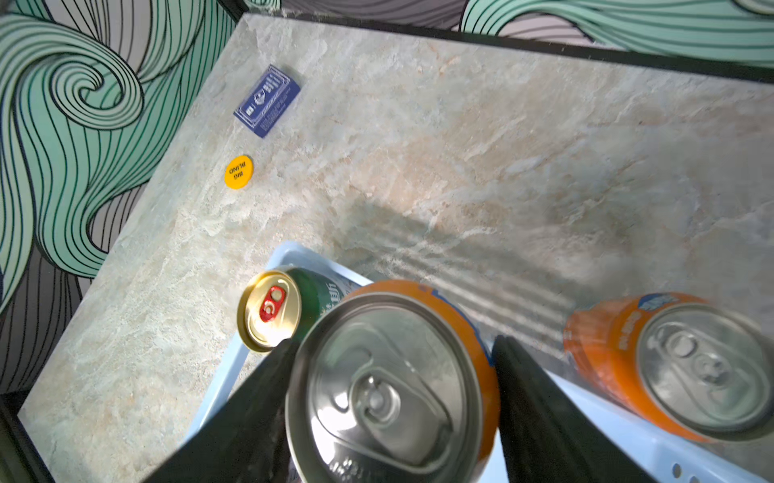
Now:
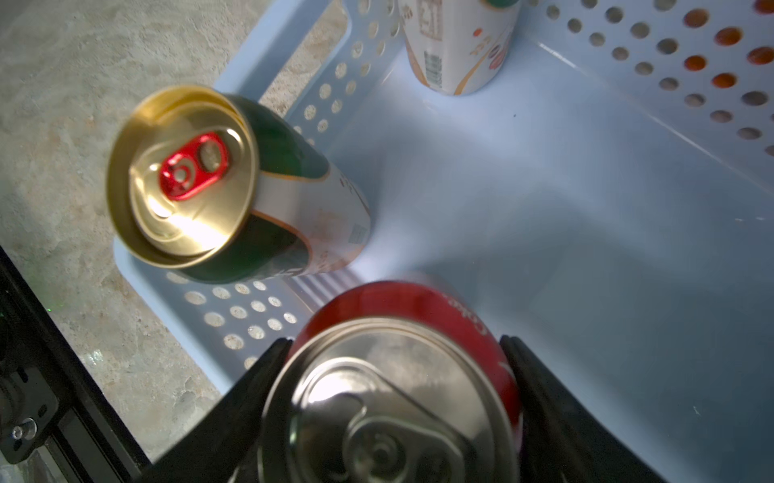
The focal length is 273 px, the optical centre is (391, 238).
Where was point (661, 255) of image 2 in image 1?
hidden
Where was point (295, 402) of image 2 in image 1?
moved
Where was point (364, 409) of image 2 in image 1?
moved
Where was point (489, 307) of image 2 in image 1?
out of view
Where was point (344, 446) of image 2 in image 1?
moved
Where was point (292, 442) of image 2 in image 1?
on the gripper
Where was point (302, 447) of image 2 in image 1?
on the gripper
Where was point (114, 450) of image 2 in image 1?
out of view
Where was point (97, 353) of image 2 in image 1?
out of view
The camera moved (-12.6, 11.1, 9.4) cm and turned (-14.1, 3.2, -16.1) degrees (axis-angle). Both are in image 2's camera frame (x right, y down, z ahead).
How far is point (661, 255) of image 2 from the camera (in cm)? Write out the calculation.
In image 1: hidden, so can't triangulate
Estimated depth: about 15.7 cm
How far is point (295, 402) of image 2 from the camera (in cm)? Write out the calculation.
In image 1: it moved, so can't triangulate
Estimated depth: about 6.3 cm
